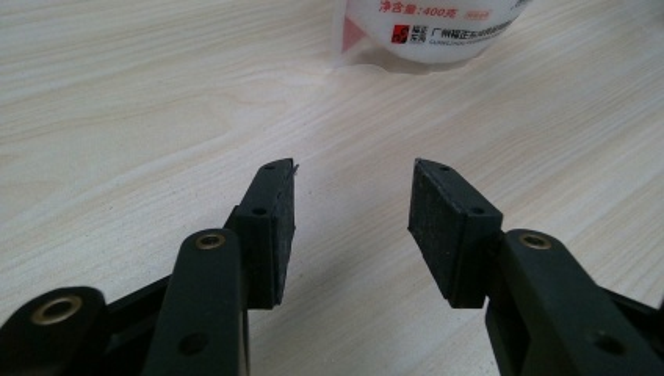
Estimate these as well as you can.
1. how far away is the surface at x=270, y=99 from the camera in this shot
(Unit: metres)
0.174
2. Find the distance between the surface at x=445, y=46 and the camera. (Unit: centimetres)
17.8
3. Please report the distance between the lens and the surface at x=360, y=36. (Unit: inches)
6.9
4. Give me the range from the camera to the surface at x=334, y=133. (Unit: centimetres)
16.8
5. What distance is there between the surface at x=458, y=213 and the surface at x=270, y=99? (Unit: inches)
4.9
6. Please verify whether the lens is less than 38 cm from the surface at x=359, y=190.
Yes.
